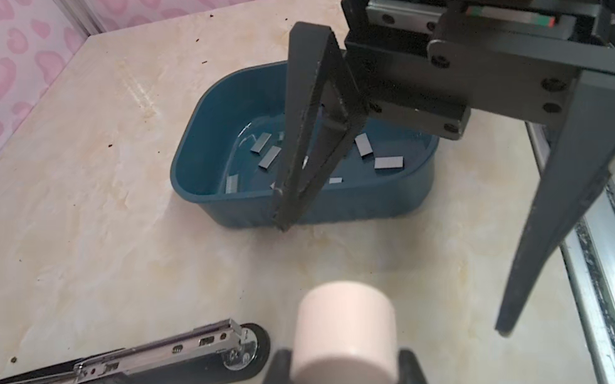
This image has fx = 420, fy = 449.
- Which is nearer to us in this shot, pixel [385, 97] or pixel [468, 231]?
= pixel [385, 97]
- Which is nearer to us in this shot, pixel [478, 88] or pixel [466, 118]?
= pixel [478, 88]
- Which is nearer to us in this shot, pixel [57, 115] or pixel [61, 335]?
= pixel [61, 335]
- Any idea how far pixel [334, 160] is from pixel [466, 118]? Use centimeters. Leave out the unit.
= 6.4
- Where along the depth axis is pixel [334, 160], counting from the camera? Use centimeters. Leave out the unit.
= 20.0
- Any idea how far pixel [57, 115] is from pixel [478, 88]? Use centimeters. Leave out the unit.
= 67.6
